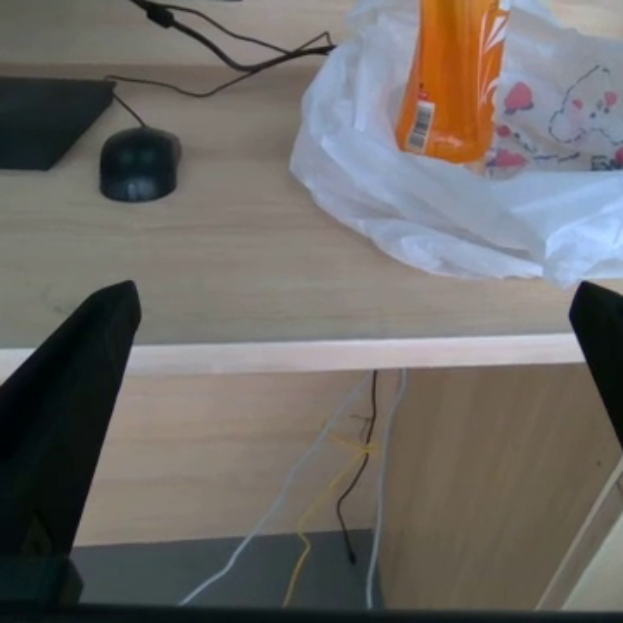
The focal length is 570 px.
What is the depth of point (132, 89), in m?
0.561
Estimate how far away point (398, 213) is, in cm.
32.3
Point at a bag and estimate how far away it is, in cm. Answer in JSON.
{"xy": [604, 196], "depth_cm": 22.3}
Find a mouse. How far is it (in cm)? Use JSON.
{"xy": [139, 158], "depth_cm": 37.6}
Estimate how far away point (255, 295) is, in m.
0.295
